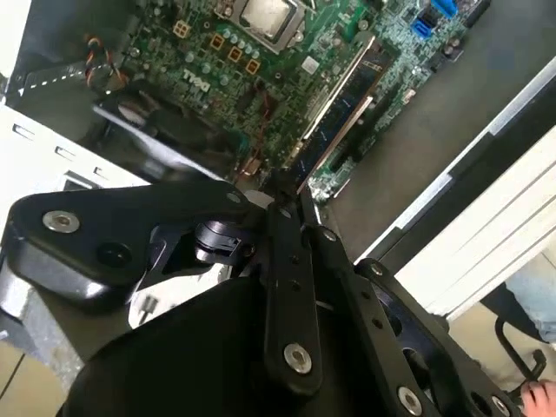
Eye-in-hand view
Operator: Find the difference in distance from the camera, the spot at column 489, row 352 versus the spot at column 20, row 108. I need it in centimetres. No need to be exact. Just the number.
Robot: 154
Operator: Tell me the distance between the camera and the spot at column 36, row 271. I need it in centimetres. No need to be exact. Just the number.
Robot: 6
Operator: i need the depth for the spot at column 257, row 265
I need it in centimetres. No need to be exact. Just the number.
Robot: 10
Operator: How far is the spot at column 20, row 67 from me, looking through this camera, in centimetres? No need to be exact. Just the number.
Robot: 19
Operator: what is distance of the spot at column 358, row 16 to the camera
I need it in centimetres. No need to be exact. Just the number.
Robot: 30
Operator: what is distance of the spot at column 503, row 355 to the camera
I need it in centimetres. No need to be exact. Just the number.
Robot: 175
